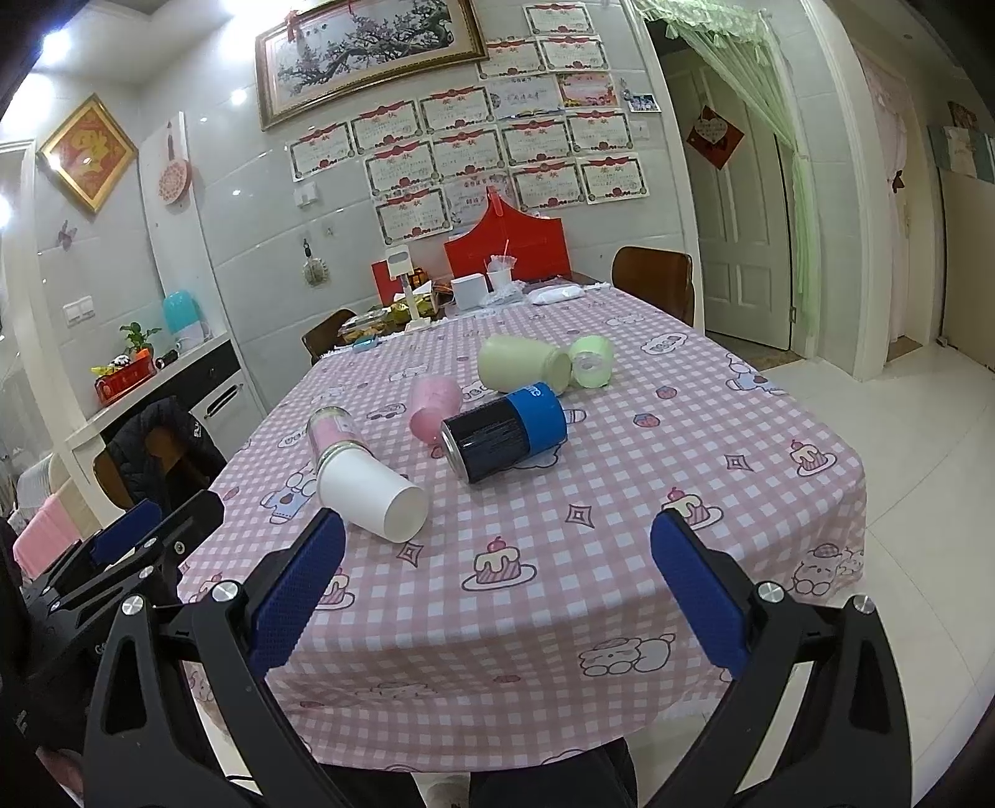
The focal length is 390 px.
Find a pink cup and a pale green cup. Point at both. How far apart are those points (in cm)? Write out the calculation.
Pink cup: pixel (436, 396), depth ≈ 44.6 cm
Pale green cup: pixel (592, 355), depth ≈ 47.1 cm
Offset in the image plane ≈ 19.7 cm
Depth offset = 47.1 − 44.6 = 2.5 cm
Straight-line distance = √(offset in the image plane² + depth offset²) = √(19.7² + 2.5²) = 19.9 cm
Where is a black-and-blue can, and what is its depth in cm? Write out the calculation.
Location: (495, 436)
Edges: (446, 457), (561, 408)
Size in the image = √((561 − 446)² + (457 − 408)²) = 125 px
Actual size ≈ 11.7 cm
Depth = focal length × actual size / size in the image = 390 × 11.7 / 125 = 36.5 cm
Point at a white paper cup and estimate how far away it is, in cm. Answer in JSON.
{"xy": [357, 486], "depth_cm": 30.7}
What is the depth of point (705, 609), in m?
0.073
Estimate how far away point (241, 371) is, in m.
1.499
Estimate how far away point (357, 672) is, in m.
0.237
